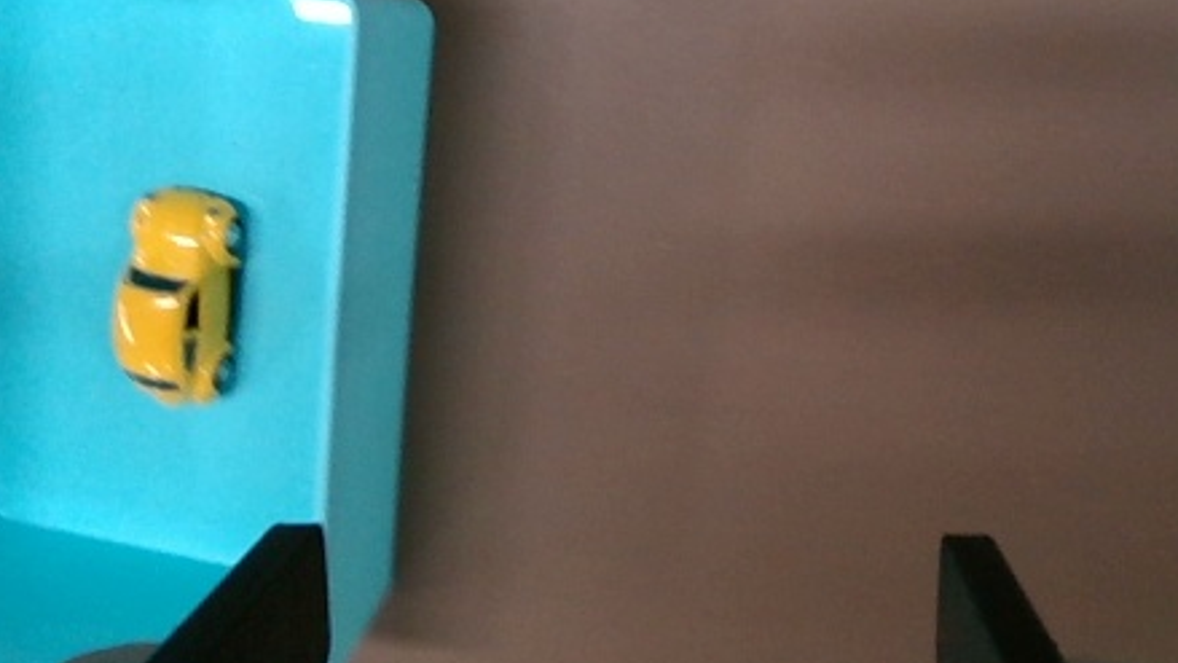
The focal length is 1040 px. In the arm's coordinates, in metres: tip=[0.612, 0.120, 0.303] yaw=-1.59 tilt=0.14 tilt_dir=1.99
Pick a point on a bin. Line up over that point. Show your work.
Bin: pixel (379, 267)
Going straight down, the gripper lands at: (767, 235)
Error right in the picture ~ -0.160 m
Error up in the picture ~ -0.005 m
Picture right, in the arm's axes = (cos(yaw), sin(yaw)) = (cos(-1.59), sin(-1.59)) = (-0.019, -1.000)
Picture up, in the arm's axes = (-sin(yaw), cos(yaw)) = (1.000, -0.019)
Move = error right * picture right + error up * picture up = -0.160 * (-0.019, -1.000) + (-0.005) * (1.000, -0.019) = (-0.002, 0.160) m
Target = tip + move = (0.612, 0.120) + (-0.002, 0.160) = (0.610, 0.280) m
Length of the move = sqrt((-0.002)**2 + 0.160**2) = 0.160 m
Lined up to begin with (within 0.02 m)? 0.160 >= 0.02, so no
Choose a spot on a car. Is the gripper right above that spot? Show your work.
Car: pixel (178, 296)
Going straight down, the gripper lands at: (767, 235)
Error right in the picture ~ -0.264 m
Error up in the picture ~ -0.022 m
Picture right, in the arm's axes = (cos(yaw), sin(yaw)) = (cos(-1.59), sin(-1.59)) = (-0.019, -1.000)
Picture up, in the arm's axes = (-sin(yaw), cos(yaw)) = (1.000, -0.019)
Move = error right * picture right + error up * picture up = -0.264 * (-0.019, -1.000) + (-0.022) * (1.000, -0.019) = (-0.017, 0.264) m
Target = tip + move = (0.612, 0.120) + (-0.017, 0.264) = (0.595, 0.384) m
Length of the move = sqrt((-0.017)**2 + 0.264**2) = 0.265 m
Lined up (within 0.02 m)? 0.265 >= 0.02, so no
